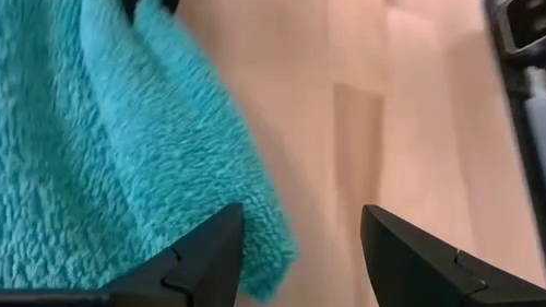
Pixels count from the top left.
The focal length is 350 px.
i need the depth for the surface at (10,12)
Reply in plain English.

The camera is separated from the surface at (10,12) by 122 millimeters.

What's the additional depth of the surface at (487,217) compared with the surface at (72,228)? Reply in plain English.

The range offset of the surface at (487,217) beyond the surface at (72,228) is 82 millimeters.

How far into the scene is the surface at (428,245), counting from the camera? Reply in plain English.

The image puts the surface at (428,245) at a depth of 77 millimeters.

